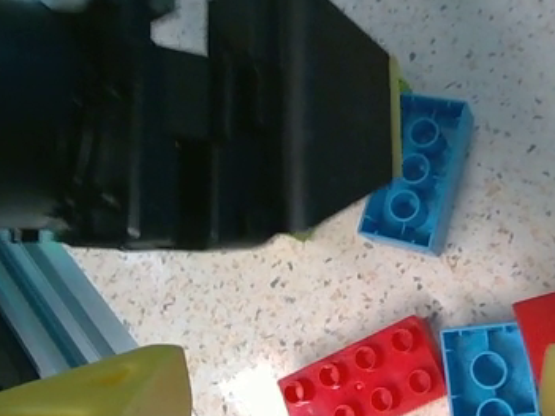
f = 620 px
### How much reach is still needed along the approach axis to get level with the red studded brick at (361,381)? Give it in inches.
4.1 in ahead.

